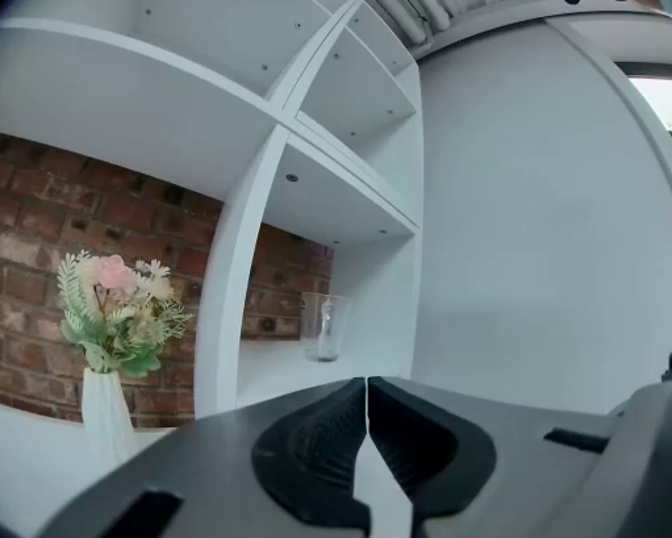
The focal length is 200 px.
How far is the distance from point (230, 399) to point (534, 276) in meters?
0.67

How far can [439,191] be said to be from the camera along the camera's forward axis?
67.5 centimetres

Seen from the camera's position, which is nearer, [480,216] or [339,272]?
[339,272]

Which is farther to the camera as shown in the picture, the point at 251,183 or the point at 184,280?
the point at 184,280

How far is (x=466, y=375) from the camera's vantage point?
0.46 metres

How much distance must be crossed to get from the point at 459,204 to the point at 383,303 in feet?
1.68

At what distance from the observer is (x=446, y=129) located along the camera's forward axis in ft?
2.30

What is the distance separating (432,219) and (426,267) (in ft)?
0.62

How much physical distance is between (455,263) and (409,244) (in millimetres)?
342

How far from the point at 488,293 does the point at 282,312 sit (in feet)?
1.90

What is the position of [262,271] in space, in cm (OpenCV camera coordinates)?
(-17.7, 0.5, 47.0)

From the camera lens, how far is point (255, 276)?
1.504 feet

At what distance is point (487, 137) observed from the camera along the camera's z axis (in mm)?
552

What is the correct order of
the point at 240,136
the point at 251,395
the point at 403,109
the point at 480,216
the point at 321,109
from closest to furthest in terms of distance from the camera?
1. the point at 251,395
2. the point at 240,136
3. the point at 403,109
4. the point at 321,109
5. the point at 480,216

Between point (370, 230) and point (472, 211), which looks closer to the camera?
point (370, 230)

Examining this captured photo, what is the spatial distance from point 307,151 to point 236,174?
13.5 centimetres

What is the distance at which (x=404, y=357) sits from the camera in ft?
0.98

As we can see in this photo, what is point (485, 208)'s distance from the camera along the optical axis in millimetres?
526

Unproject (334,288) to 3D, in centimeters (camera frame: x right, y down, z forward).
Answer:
(-0.4, 4.7, 47.2)

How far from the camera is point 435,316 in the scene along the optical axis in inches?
22.92

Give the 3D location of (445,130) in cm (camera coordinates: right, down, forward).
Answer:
(46.1, -62.5, 70.5)

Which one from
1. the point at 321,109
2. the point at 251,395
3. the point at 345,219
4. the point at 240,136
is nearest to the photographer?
the point at 251,395

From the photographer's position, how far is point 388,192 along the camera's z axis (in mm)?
283
